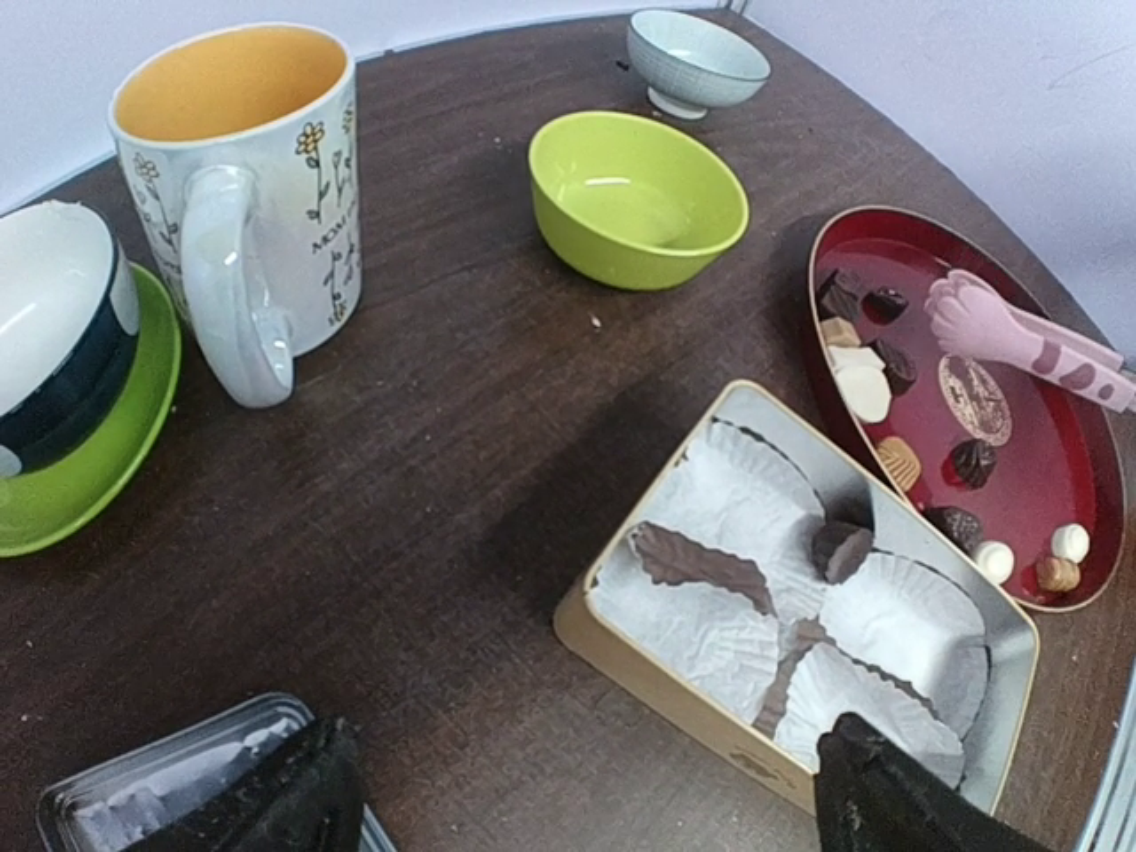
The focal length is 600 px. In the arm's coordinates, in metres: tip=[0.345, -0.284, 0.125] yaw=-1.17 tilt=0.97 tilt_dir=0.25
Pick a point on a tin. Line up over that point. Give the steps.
Tin: pixel (675, 684)
Spot straight below the gripper: (515, 756)
Offset right in the picture ≈ 0.043 m
Offset up in the picture ≈ 0.023 m
Picture right, in the arm's axes = (cos(yaw), sin(yaw)) = (cos(-1.17), sin(-1.17)) = (0.390, -0.921)
Picture up, in the arm's axes = (-sin(yaw), cos(yaw)) = (0.921, 0.390)
Move = offset right × picture right + offset up × picture up = 0.043 × (0.390, -0.921) + 0.023 × (0.921, 0.390) = (0.038, -0.031) m
New position = tip + move = (0.345, -0.284) + (0.038, -0.031) = (0.383, -0.315) m
Length of the move = √(0.038² + (-0.031)²) = 0.049 m
Lined up to begin with (within 0.02 m)? 0.049 ≥ 0.02, so no
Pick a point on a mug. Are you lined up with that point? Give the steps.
Mug: pixel (240, 196)
Spot straight below the gripper: (515, 756)
Offset right in the picture ≈ -0.101 m
Offset up in the picture ≈ 0.126 m
Picture right, in the arm's axes = (cos(yaw), sin(yaw)) = (cos(-1.17), sin(-1.17)) = (0.390, -0.921)
Picture up, in the arm's axes = (-sin(yaw), cos(yaw)) = (0.921, 0.390)
Move = offset right × picture right + offset up × picture up = -0.101 × (0.390, -0.921) + 0.126 × (0.921, 0.390) = (0.077, 0.142) m
New position = tip + move = (0.345, -0.284) + (0.077, 0.142) = (0.422, -0.142) m
Length of the move = √(0.077² + 0.142²) = 0.162 m
Lined up (within 0.02 m)? 0.162 ≥ 0.02, so no
